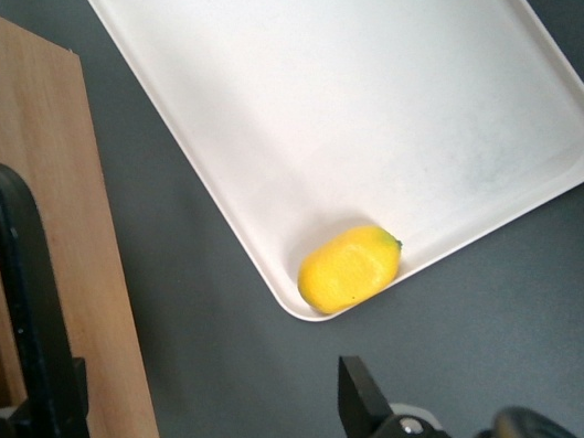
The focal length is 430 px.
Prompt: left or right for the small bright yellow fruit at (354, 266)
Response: From what I can see, right.

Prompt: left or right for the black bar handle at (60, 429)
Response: From what I can see, left.

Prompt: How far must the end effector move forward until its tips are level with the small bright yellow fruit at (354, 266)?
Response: 153 millimeters more.

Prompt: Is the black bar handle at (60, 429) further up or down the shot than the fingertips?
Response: In the shot, the black bar handle at (60, 429) appears further down.

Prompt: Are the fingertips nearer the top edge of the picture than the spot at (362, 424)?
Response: Yes.

